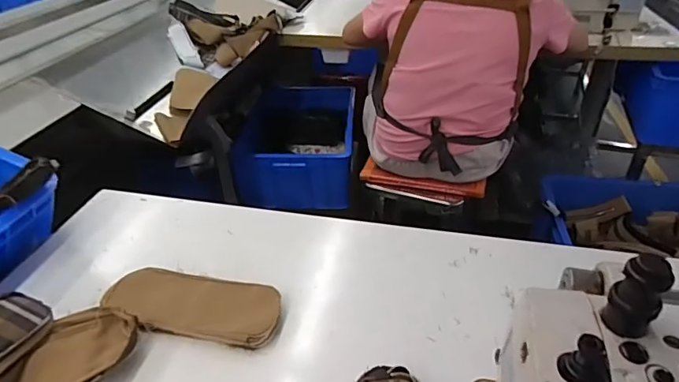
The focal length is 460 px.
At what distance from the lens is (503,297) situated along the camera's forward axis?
50.7 centimetres

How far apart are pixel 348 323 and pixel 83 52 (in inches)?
39.54

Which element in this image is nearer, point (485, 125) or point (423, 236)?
point (423, 236)

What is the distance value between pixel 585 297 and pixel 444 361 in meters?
0.247

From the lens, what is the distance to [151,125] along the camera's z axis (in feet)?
3.356

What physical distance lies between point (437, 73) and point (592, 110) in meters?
0.814

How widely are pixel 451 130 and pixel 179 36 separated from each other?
0.799 m

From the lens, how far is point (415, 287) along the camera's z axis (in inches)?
20.71

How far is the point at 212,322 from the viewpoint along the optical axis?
0.476 m

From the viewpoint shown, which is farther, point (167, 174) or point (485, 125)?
point (167, 174)

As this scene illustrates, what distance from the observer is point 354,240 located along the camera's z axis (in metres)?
0.581

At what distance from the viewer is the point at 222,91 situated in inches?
57.25

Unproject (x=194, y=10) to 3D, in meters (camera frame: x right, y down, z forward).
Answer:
(-0.430, -0.532, 1.352)

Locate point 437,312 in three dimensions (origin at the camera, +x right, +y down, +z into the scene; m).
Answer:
(0.107, 0.131, 0.497)

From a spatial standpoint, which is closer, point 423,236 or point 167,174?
point 423,236

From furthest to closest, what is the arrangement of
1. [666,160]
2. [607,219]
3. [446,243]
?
[666,160], [607,219], [446,243]

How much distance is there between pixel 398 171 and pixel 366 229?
1.919 feet

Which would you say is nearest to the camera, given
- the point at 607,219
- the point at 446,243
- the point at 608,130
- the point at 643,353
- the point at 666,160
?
the point at 643,353

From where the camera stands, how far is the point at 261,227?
0.616 metres

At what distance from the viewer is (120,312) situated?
46.7cm

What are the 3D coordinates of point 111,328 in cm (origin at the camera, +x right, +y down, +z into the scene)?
(-23.1, 13.9, 46.4)

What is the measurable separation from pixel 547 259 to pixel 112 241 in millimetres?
549

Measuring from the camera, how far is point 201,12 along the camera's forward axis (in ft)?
4.490
